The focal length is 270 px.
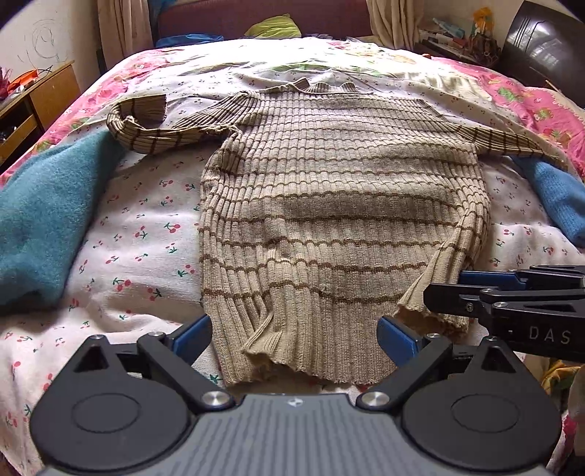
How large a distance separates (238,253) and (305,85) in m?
0.401

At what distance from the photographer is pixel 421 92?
1.715 feet

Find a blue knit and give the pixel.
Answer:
(556, 190)

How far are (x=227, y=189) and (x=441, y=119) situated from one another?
1.358ft

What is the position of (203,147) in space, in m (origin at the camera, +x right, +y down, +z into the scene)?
(-0.122, -0.144, 0.333)

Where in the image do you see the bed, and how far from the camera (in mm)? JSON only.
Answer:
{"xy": [146, 227], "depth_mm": 253}

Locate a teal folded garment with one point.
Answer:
[40,227]

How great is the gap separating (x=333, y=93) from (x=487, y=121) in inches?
14.77

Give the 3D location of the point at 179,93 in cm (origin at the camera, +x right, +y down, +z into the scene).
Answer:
(-23.4, -32.5, 44.8)

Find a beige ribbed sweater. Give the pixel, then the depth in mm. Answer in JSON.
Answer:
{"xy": [329, 205], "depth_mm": 256}

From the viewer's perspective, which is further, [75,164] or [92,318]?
[75,164]

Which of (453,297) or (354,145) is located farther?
(354,145)

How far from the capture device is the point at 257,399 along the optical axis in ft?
0.199

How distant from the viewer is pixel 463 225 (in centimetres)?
23.1

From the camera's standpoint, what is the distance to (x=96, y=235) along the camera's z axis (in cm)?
26.0

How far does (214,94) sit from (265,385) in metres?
0.499

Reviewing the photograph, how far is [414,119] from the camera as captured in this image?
15.51 inches

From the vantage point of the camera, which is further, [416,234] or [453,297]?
[416,234]

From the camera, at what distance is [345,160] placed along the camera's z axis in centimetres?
31.5

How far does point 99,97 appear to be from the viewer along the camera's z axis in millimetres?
614

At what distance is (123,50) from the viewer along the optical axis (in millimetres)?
1387
